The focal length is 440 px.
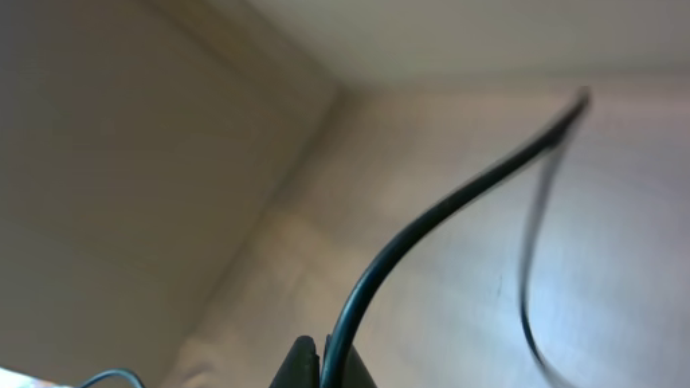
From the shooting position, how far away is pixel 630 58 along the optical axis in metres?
0.409

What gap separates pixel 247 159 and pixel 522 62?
1.720ft

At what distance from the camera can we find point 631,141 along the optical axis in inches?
15.06

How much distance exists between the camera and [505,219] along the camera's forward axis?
437mm

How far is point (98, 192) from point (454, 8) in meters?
0.633

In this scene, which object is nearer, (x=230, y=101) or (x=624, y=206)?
(x=624, y=206)

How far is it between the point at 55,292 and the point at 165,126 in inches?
13.66

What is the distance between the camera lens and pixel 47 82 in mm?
670

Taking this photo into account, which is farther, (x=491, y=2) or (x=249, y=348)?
(x=249, y=348)

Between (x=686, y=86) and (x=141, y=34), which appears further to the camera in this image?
(x=141, y=34)

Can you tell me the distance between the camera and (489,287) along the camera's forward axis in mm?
413

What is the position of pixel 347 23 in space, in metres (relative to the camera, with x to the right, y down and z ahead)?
(0.002, -0.255, 0.654)

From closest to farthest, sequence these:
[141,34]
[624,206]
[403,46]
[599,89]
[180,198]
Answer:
[624,206] < [599,89] < [403,46] < [141,34] < [180,198]

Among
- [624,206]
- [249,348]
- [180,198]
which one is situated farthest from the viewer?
[180,198]

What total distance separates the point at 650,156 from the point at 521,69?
0.199 metres

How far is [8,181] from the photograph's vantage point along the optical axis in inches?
26.39

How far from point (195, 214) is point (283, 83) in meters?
0.303

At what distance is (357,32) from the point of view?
2.171 feet

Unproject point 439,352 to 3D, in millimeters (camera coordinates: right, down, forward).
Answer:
(90, 151, 417)

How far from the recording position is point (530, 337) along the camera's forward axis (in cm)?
36.2

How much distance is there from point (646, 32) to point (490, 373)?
315 millimetres

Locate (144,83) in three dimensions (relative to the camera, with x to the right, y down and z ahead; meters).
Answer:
(-0.346, -0.190, 0.734)

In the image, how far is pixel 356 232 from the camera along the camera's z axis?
0.608 meters
